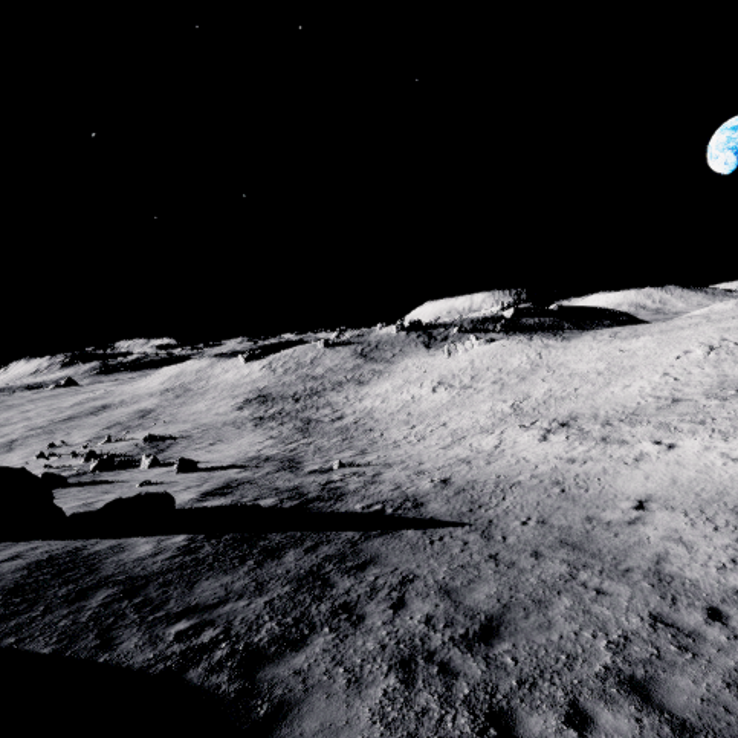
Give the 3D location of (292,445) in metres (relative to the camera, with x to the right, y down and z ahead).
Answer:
(-6.65, 7.00, 43.74)

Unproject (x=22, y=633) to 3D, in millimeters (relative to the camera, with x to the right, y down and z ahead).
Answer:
(-6130, 4747, 8908)

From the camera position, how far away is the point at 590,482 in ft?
57.4

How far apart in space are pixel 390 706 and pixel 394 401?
54905 millimetres

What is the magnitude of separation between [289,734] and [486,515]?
10.3 metres

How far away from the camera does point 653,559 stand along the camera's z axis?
10.5 m

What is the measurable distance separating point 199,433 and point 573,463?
48148mm

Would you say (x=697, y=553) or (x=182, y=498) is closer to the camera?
(x=697, y=553)

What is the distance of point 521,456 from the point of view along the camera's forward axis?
946 inches

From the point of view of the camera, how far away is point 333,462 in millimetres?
30345

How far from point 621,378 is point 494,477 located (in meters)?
26.0

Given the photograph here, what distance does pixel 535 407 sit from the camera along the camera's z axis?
131 feet

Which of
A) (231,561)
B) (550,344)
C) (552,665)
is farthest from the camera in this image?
(550,344)

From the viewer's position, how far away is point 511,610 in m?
8.82

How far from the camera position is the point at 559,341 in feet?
215

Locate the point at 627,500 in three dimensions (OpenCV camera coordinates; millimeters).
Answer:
(8349, 4285, 14836)

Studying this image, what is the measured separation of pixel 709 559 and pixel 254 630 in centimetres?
984

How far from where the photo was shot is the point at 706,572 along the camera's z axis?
9576 mm

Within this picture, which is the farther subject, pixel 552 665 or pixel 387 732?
pixel 552 665

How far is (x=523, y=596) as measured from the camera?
30.7 ft

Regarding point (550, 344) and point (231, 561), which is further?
point (550, 344)

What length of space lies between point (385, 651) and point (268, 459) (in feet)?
100

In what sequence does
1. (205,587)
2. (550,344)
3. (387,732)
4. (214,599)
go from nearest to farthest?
(387,732) → (214,599) → (205,587) → (550,344)
